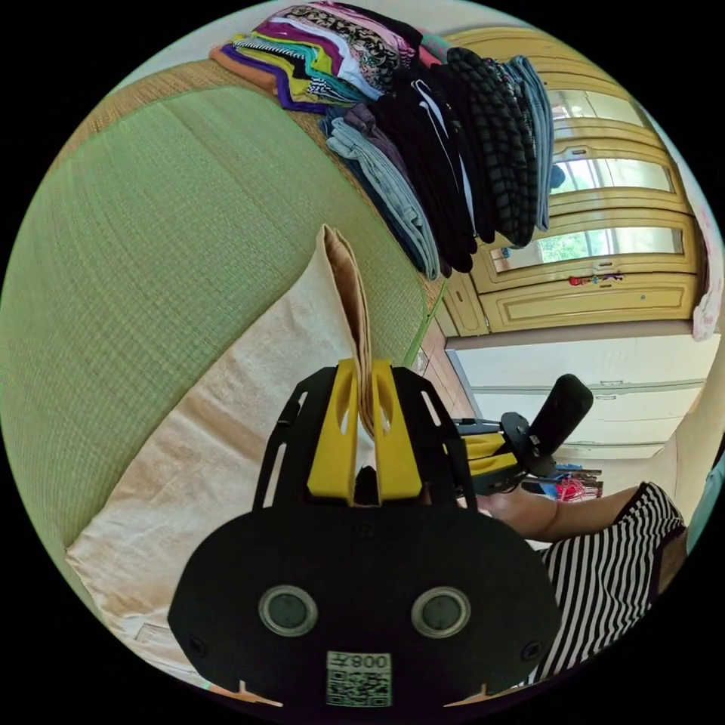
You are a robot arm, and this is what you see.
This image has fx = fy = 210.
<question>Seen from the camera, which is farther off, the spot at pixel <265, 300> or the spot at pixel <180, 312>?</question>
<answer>the spot at pixel <265, 300></answer>
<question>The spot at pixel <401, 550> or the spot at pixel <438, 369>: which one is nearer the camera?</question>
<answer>the spot at pixel <401, 550></answer>
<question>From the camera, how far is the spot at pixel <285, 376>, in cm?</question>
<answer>24.8 centimetres</answer>
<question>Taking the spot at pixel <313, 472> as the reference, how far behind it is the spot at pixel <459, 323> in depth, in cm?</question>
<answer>168.9 centimetres</answer>
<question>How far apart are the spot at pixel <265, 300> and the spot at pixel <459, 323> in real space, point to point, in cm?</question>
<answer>181.7 centimetres</answer>
